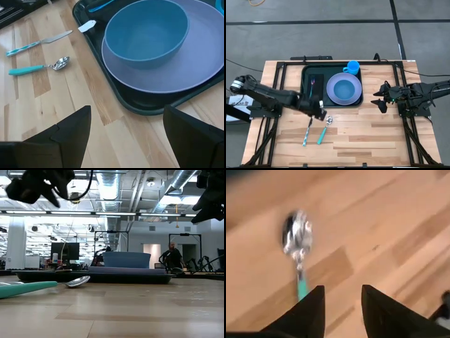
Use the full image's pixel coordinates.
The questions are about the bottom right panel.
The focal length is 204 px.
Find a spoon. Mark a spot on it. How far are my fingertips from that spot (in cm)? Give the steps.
Where the fingertips would meet: pixel (346, 294), depth: about 11.0 cm
Spoon: pixel (296, 238), depth: about 24.9 cm
Forward = object depth - fingertip depth = 24.9 - 11.0 = 13.9 cm
Right of the fingertips: about -4.8 cm
Down from the fingertips: about -4.4 cm
Distance = sqrt(forward^2 + right^2 + down^2) = sqrt(13.9^2 + (-4.8)^2 + (-4.4)^2) = 15.3 cm
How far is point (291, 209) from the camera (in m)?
0.25
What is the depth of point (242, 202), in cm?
22.2
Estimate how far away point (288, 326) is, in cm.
6.3
